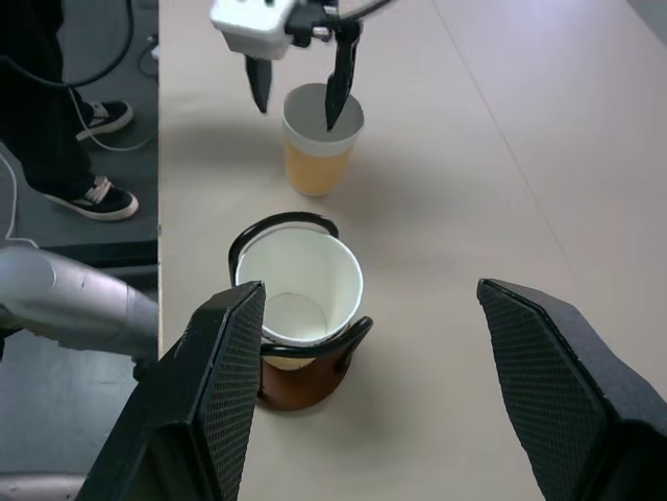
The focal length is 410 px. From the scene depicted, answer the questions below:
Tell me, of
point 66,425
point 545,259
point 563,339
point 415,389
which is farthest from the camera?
point 66,425

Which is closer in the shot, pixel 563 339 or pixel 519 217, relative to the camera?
pixel 563 339

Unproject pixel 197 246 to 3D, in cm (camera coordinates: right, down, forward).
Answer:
(-11.3, -0.3, 35.6)

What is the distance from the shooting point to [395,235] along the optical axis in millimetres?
388

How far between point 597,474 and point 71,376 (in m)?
1.175

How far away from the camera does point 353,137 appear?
1.097ft

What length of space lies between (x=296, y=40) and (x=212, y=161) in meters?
0.164

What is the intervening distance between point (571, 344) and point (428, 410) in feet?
0.880

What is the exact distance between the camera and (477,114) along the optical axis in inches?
19.46

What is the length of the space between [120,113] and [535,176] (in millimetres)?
1362

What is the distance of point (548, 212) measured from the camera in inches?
17.08

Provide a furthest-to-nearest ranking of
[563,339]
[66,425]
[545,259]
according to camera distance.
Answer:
[66,425] → [545,259] → [563,339]

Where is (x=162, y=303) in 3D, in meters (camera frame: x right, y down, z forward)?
(-0.132, 0.042, 0.328)

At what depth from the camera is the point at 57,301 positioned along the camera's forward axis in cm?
42.3

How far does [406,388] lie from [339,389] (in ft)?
0.174

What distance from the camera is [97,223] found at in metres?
1.217

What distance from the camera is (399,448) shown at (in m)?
0.297

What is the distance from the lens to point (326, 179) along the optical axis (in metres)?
0.378

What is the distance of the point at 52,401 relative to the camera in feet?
3.145

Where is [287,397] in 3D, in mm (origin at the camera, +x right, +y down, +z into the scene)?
(-30, 107, 300)

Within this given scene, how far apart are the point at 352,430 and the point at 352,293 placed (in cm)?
11.9

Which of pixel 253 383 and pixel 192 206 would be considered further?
pixel 192 206

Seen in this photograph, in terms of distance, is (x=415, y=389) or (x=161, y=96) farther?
(x=161, y=96)
